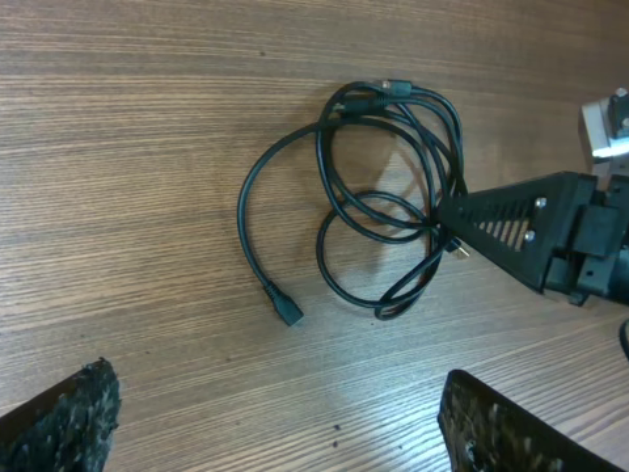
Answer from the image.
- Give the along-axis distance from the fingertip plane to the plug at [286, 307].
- approximately 19.6cm
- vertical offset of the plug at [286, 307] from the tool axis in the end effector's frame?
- 11.8cm down
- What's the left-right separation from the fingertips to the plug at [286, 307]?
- 0.1cm to the right
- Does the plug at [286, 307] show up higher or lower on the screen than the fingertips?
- higher
